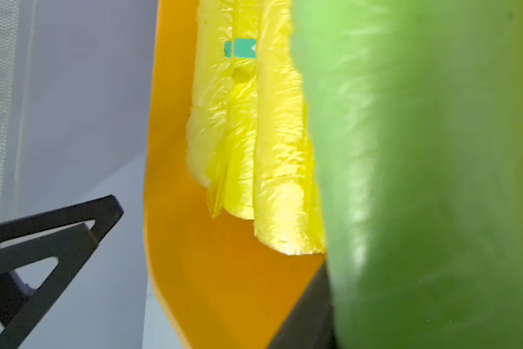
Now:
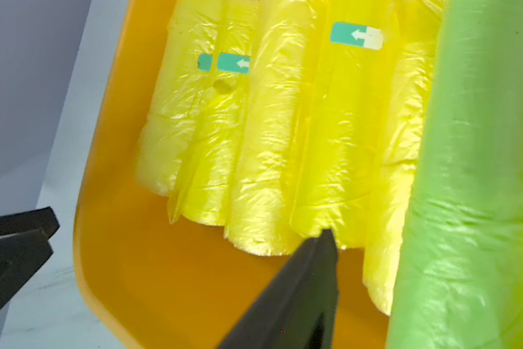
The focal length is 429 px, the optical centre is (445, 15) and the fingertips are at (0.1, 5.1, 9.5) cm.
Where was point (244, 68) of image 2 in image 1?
[254, 53]
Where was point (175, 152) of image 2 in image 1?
[213, 144]
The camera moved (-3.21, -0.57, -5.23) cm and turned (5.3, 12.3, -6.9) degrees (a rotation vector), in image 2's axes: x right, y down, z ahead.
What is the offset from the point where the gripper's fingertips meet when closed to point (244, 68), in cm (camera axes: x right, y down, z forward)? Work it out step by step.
Same point in image 1: (254, 53)
Lens distortion: small
With the camera's turn undone = (254, 53) rotated by (-5.3, -12.3, 6.9) degrees = (121, 69)
Shift in x = 121 - 244 = -123 px
Pixels from centre = 121 - 445 = -324 px
Depth = (focal length · move right - pixels from centre · move ahead) / shift = (429 · (-3.21) - (-324) · (-5.23)) / (-123) = (-1377.09 - 1694.52) / (-123) = -3071.61 / (-123) = 25.0 cm
Right of the camera ≈ -11.8 cm
Down from the camera ≈ 2.9 cm
From the fingertips = (right, down, depth) - fingertips = (-11.8, 2.9, 25.0) - (0.1, 5.1, 9.5) = (-11.9, -2.2, 15.5) cm
Is that point where the fingertips would close? no
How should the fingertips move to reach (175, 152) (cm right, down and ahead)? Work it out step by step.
Same point in image 1: (213, 144)
Lens distortion: small
With the camera's turn undone = (213, 144) rotated by (-5.3, -12.3, 6.9) degrees = (44, 173)
Shift in x = 44 - 175 = -131 px
Pixels from centre = 44 - 445 = -401 px
Depth = (focal length · move right - pixels from centre · move ahead) / shift = (429 · (-3.21) - (-401) · (-5.23)) / (-131) = (-1377.09 - 2097.23) / (-131) = -3474.32 / (-131) = 26.5 cm
Right of the camera ≈ -16.7 cm
Down from the camera ≈ 8.0 cm
From the fingertips = (right, down, depth) - fingertips = (-16.7, 8.0, 26.5) - (0.1, 5.1, 9.5) = (-16.8, 2.9, 17.0) cm
Is that point where the fingertips would close? no
